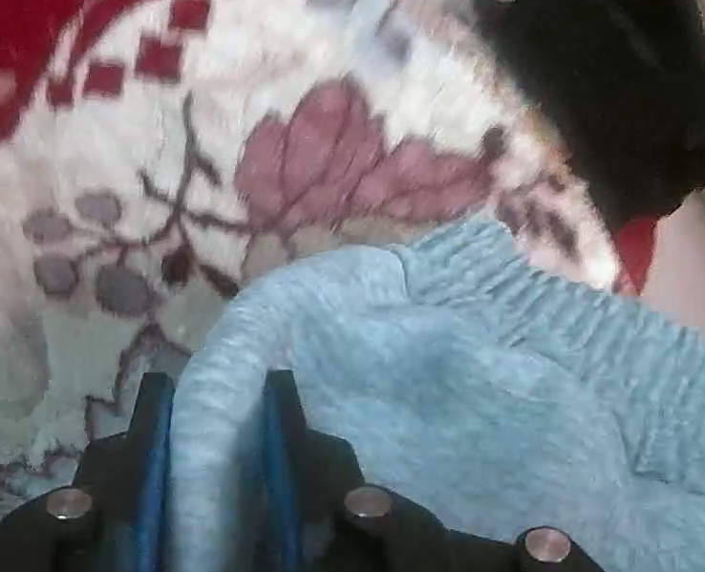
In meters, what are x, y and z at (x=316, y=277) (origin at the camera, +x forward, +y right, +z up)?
(0.158, -0.010, 0.002)

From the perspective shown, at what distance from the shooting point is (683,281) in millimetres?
2593

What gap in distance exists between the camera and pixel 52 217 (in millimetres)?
252

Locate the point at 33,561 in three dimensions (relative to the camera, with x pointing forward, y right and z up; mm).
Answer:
(61, -38, -37)

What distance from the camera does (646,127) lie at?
1.118 feet

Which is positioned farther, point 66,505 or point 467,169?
point 467,169

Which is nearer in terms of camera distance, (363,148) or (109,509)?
(109,509)

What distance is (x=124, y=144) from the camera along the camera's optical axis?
0.957ft

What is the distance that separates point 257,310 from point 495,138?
23.1cm

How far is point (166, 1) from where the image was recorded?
0.29 meters

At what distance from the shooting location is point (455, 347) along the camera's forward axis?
0.544ft

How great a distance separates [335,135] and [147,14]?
125 mm

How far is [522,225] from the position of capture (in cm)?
32.0

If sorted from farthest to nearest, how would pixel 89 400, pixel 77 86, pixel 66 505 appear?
pixel 77 86 > pixel 89 400 > pixel 66 505

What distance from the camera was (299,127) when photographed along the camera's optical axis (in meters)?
0.30

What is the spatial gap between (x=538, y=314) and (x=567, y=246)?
14.7 cm

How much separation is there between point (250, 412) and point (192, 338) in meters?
0.15

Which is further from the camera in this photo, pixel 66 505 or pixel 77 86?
pixel 77 86

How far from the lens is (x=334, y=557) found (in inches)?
2.93

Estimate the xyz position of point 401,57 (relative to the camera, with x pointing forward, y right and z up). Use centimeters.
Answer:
(31.9, 3.2, 12.9)

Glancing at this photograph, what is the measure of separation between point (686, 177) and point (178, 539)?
390 millimetres

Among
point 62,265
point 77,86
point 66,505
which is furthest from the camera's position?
point 77,86

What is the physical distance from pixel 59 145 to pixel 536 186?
0.27 meters
